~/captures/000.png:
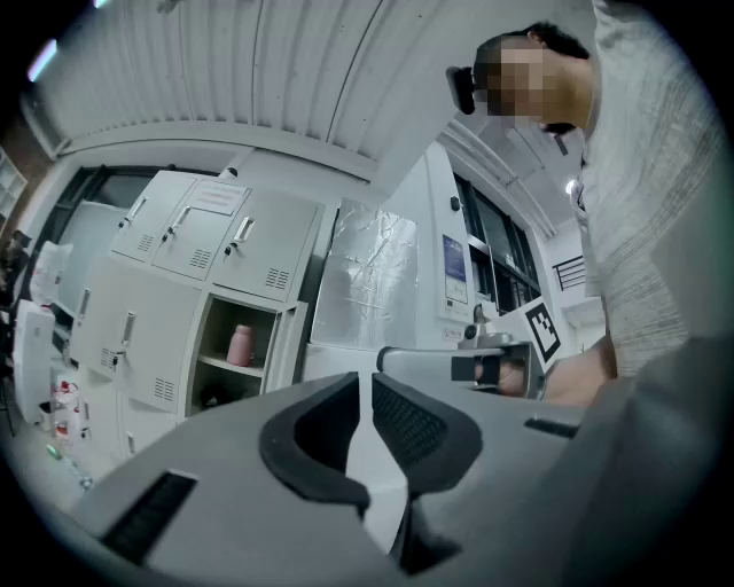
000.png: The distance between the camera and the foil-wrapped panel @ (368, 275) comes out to 70.3 cm.
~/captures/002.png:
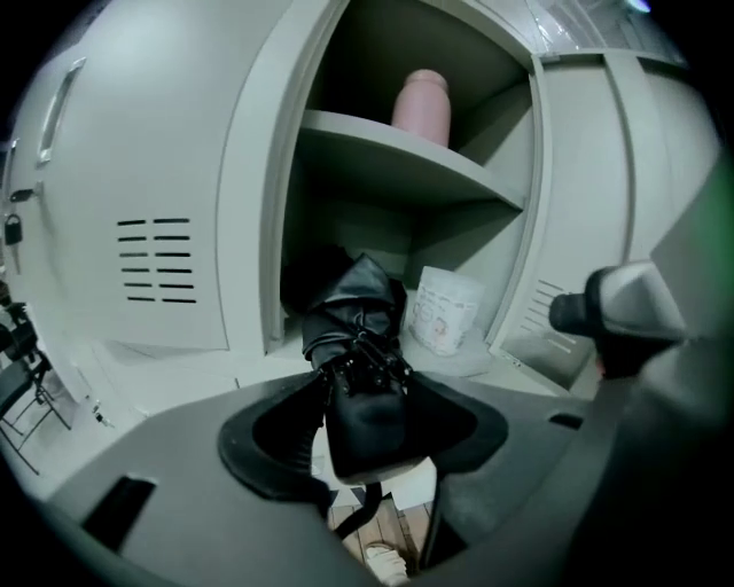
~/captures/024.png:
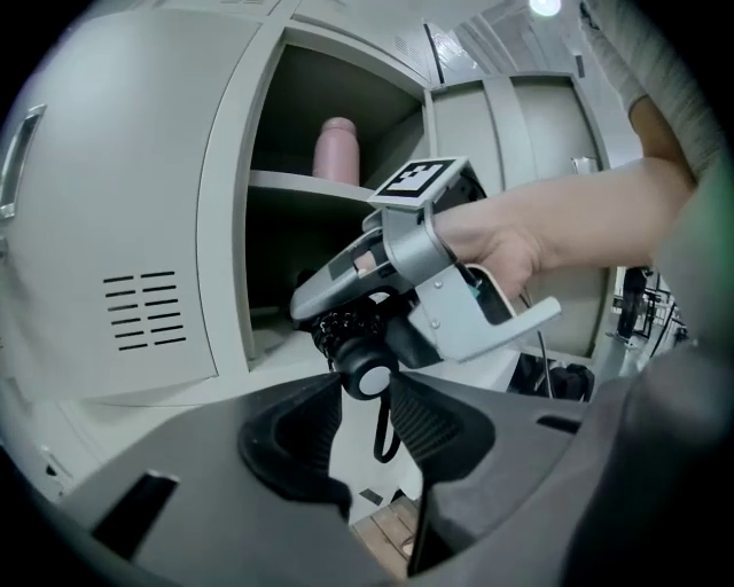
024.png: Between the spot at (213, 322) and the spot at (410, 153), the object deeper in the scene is the spot at (410, 153).
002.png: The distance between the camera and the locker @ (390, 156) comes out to 15.9 cm.
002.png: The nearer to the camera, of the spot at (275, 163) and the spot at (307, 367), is the spot at (275, 163).
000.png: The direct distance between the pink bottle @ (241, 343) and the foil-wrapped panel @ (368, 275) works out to 53.5 cm.
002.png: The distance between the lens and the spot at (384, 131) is 12.5 cm.
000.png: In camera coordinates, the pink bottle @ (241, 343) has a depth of 49.6 cm.
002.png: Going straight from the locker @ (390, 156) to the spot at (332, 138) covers 6.6 cm.
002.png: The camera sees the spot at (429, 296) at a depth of 17.3 cm.
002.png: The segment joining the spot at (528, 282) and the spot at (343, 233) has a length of 44.4 cm.
